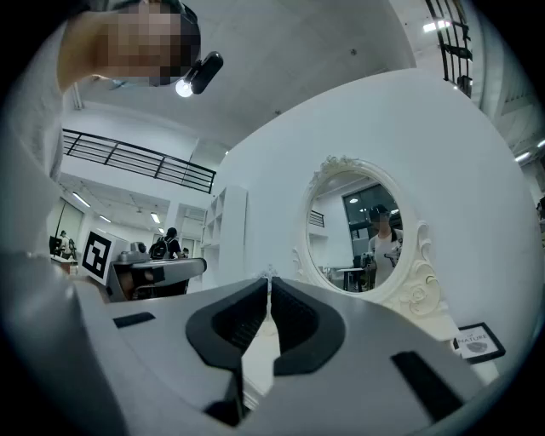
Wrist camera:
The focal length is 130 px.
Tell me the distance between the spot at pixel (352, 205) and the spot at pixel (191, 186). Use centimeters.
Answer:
About 346.9 centimetres
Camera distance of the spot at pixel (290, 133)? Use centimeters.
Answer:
About 103.3 centimetres
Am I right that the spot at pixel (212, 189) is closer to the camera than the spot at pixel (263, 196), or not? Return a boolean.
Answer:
False
